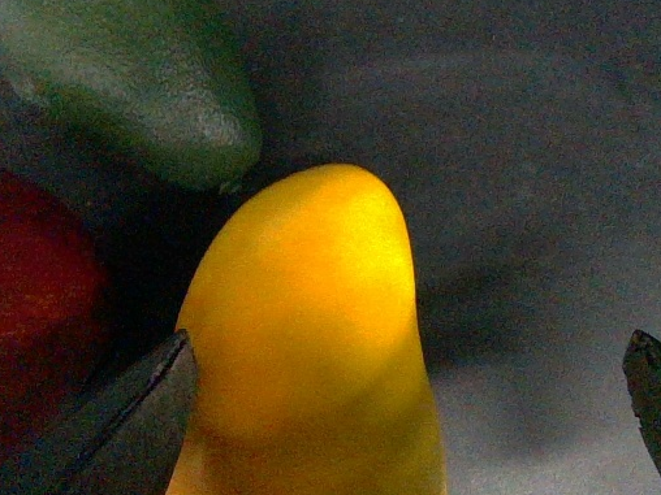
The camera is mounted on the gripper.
Input: From where this photo was taken, how far away is the mango near column 316, row 368? In meters, please. Round it.
Output: 0.10
Input: How long would a straight line from the surface at column 331, row 117 to the mango near column 316, row 368 be? In meters, please. Round it.
Output: 0.09
Input: So how far is the surface at column 107, row 22 from the surface at column 590, row 207? In meters, please. Round it.
Output: 0.14
Input: Could you estimate how far the surface at column 404, row 268 is from the camera? In meters, please. Round it.
Output: 0.11
Input: Checking: how far is the surface at column 437, row 311 from my camera right now? In meters, please. Round it.
Output: 0.15
Input: Tell me how far into the scene the surface at column 107, row 22 sits, measured from the camera. In meters, please. Round it.
Output: 0.12
Input: distance from camera to the surface at column 331, row 117? In meters, please. Round it.
Output: 0.16
Input: How far from the camera would you say the surface at column 374, row 395 is? In meters, please. Round it.
Output: 0.10
